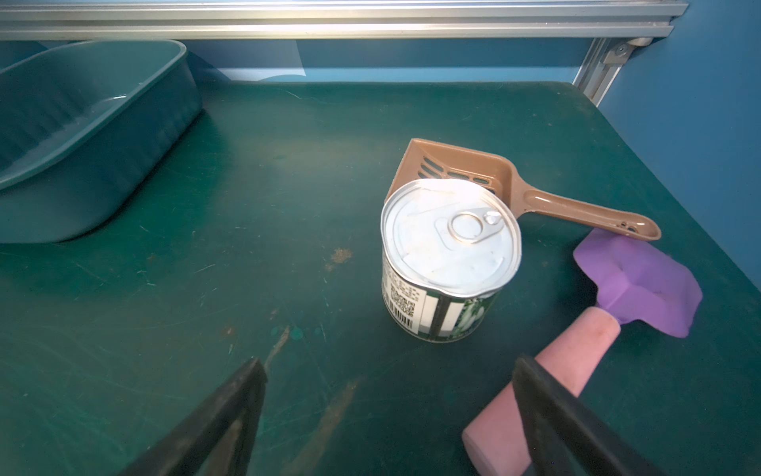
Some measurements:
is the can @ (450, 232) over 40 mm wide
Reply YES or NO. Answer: YES
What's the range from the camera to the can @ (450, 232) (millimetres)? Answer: 151 mm
